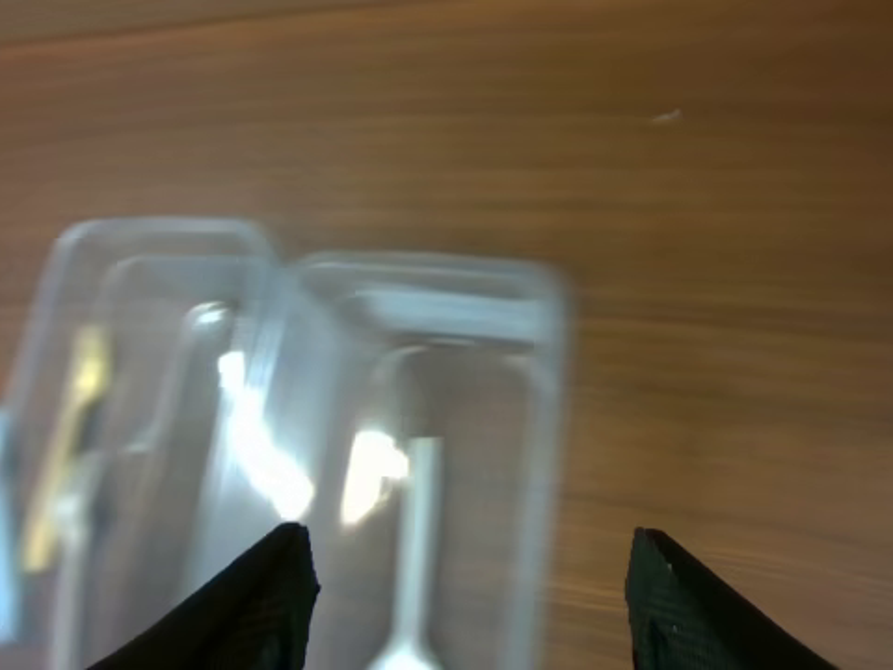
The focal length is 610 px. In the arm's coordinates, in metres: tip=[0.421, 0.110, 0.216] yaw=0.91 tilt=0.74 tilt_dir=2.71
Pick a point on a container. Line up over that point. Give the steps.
Container: pixel (302, 361)
Where the gripper would land: (563, 526)
Gap right in the image ≈ -0.155 m
Gap up in the image ≈ 0.096 m
Image right, in the arm's axes = (cos(yaw), sin(yaw)) = (cos(0.91), sin(0.91)) = (0.614, 0.790)
Image up, in the arm's axes = (-sin(yaw), cos(yaw)) = (-0.790, 0.614)
Move = gap right * image right + gap up * image up = -0.155 * (0.614, 0.790) + 0.096 * (-0.790, 0.614) = (-0.171, -0.064) m
Goal = tip + move = (0.421, 0.110) + (-0.171, -0.064) = (0.250, 0.046) m
Length of the move = sqrt((-0.171)^2 + (-0.064)^2) = 0.183 m
Lined up before the move (within 0.02 m)? 0.183 >= 0.02, so no
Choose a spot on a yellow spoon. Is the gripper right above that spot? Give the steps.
Yellow spoon: pixel (92, 347)
Where the gripper would land: (563, 526)
Gap right in the image ≈ -0.316 m
Gap up in the image ≈ 0.114 m
Image right, in the arm's axes = (cos(yaw), sin(yaw)) = (cos(0.91), sin(0.91)) = (0.614, 0.790)
Image up, in the arm's axes = (-sin(yaw), cos(yaw)) = (-0.790, 0.614)
Move = gap right * image right + gap up * image up = -0.316 * (0.614, 0.790) + 0.114 * (-0.790, 0.614) = (-0.284, -0.180) m
Goal = tip + move = (0.421, 0.110) + (-0.284, -0.180) = (0.137, -0.070) m
Length of the move = sqrt((-0.284)^2 + (-0.180)^2) = 0.336 m
Lined up (within 0.02 m)? 0.336 >= 0.02, so no
